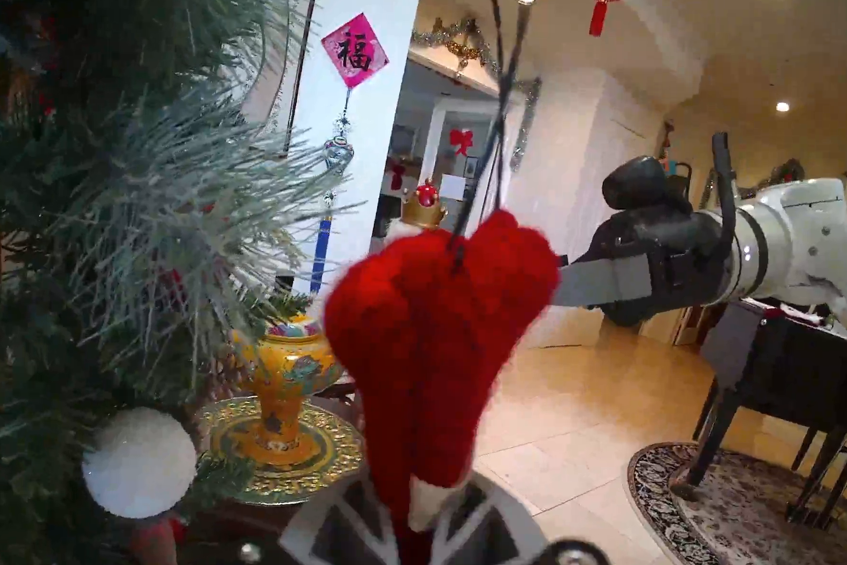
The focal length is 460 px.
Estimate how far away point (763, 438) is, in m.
3.04
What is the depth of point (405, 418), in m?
0.09
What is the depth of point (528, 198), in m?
3.99
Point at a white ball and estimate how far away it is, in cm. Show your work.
Position in the image: (139, 468)
Edges: (111, 512), (169, 416)
Apparent span = sqrt((169 - 111)^2 + (512 - 416)^2) = 112 px
Real span ≈ 6.7 cm
Distance from the camera = focal length * real span / apparent span = 460 * 6.7 / 112 = 27.5 cm
